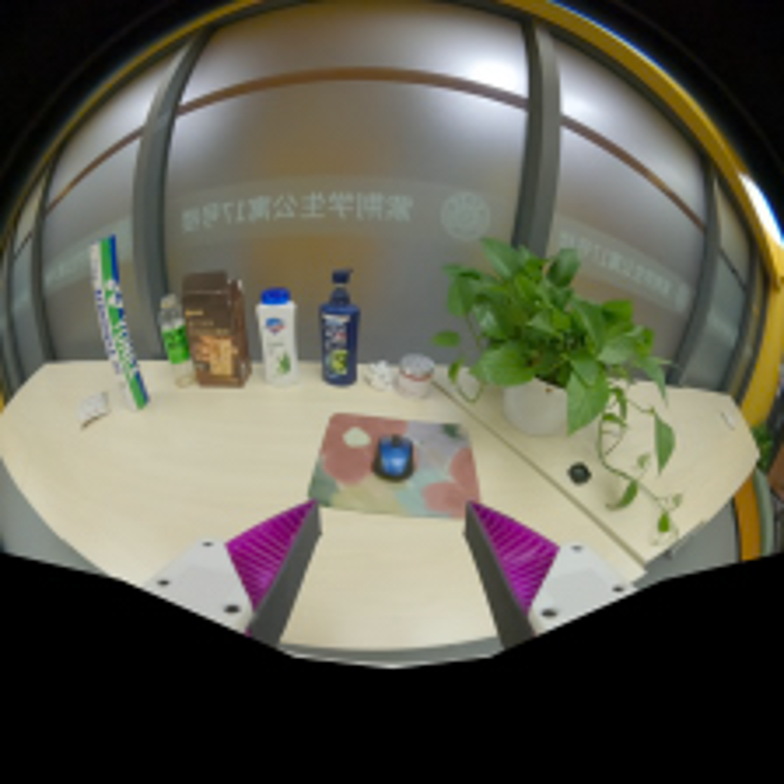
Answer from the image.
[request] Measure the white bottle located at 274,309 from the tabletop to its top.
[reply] Approx. 193mm.
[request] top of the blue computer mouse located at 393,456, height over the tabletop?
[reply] Approx. 40mm.
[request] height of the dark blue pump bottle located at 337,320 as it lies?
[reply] Approx. 178mm.
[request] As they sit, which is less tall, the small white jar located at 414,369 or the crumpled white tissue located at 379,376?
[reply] The crumpled white tissue.
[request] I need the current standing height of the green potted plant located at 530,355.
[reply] Approx. 320mm.
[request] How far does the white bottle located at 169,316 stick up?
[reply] Approx. 198mm.
